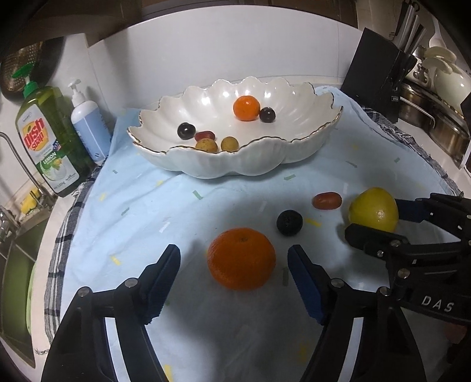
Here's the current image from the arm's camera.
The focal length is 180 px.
width (the dark plum seen at [289, 222]) ... 2.2 cm.
camera-nearest of the white scalloped bowl seen at [250, 164] and the blue pump bottle seen at [88, 129] ... The white scalloped bowl.
Distance (the red oblong fruit seen at [327, 200], the white scalloped bowl seen at [250, 164]) ... 8.1 cm.
farther from viewpoint the yellow lemon seen at [374, 209] vs the dark plum seen at [289, 222] ... The dark plum.
